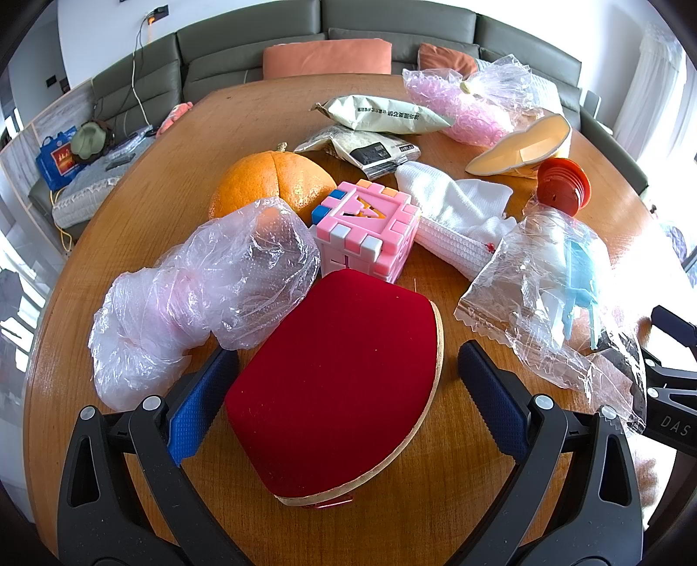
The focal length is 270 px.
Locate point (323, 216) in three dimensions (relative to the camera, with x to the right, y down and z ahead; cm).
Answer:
(-1.1, -2.6, 11.0)

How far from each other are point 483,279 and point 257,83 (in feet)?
1.655

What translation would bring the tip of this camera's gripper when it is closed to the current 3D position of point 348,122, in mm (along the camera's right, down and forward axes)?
(-1, -151, 47)

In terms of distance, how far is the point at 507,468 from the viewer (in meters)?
0.079

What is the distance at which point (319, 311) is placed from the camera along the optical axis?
9.0 centimetres

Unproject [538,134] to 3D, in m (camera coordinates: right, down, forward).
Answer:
(0.132, -0.101, 0.134)

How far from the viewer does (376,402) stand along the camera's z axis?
0.239ft

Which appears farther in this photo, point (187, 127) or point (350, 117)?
point (187, 127)

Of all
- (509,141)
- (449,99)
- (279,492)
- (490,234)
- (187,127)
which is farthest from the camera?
(187,127)

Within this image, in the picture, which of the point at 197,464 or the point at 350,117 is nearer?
the point at 197,464

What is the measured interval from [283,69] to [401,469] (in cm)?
123.8

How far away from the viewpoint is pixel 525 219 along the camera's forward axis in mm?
126

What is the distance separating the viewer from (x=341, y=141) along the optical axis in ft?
0.563

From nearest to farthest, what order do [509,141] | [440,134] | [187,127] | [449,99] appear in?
[509,141], [449,99], [440,134], [187,127]

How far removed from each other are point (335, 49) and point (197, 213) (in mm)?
1092

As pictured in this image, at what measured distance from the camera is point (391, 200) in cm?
11.7

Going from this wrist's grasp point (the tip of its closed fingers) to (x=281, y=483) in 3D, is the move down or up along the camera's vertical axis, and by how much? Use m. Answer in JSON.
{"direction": "down", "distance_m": 0.028}

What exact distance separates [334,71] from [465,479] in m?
1.203

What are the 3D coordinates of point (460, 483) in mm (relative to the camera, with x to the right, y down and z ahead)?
(44, 83, 79)

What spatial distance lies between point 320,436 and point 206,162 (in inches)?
9.60

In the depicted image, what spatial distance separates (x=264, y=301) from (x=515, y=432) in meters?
0.092

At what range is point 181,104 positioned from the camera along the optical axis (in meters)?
0.922

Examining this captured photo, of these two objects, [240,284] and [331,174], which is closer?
[240,284]

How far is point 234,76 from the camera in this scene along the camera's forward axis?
0.903 meters

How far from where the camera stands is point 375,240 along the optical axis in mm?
103

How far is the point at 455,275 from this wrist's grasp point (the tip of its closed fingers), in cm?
6.7

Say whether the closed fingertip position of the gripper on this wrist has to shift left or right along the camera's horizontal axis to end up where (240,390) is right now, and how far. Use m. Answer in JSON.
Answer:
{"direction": "left", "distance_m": 0.035}
